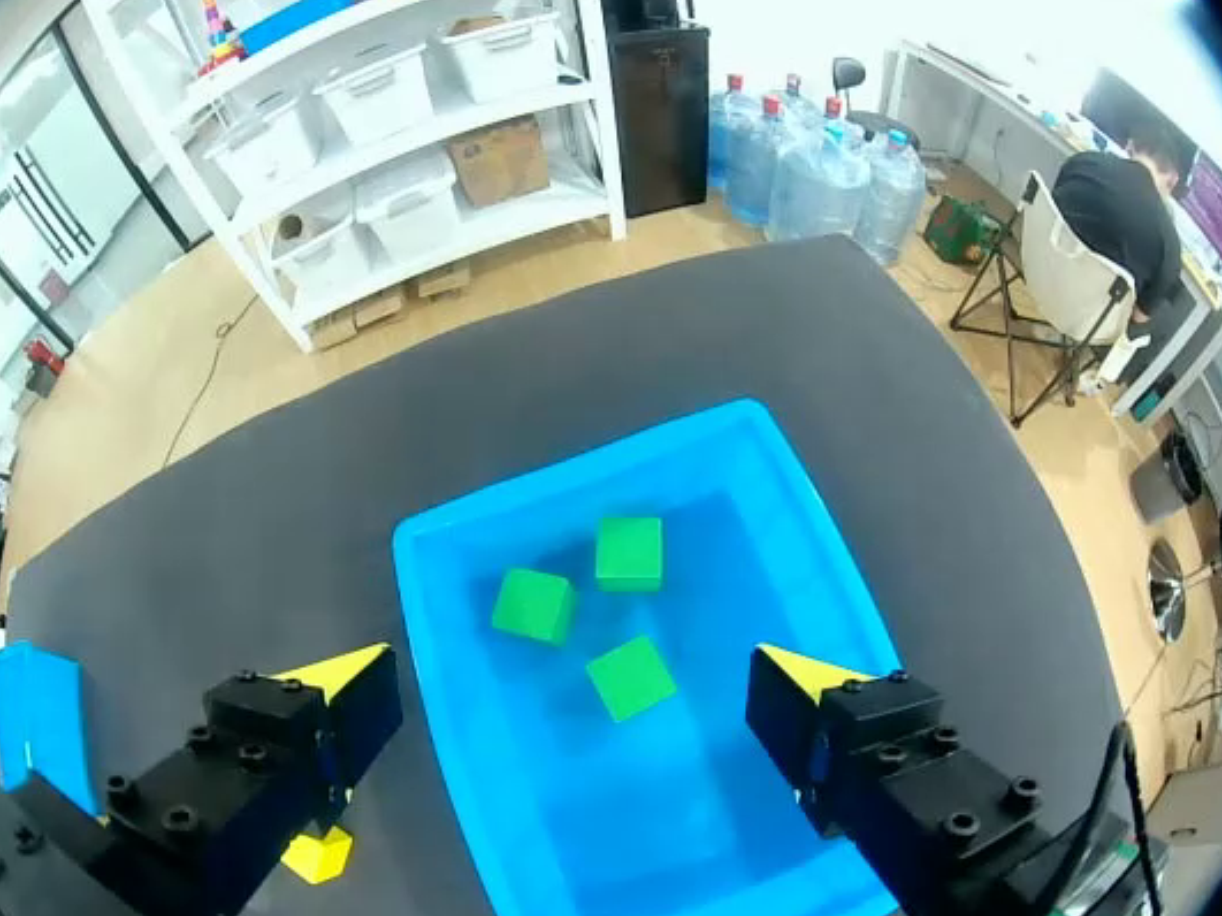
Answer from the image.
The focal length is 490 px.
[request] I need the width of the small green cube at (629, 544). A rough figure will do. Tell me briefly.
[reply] roughly 29 mm
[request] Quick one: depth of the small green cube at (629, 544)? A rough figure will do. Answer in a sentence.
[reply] That's 217 mm.
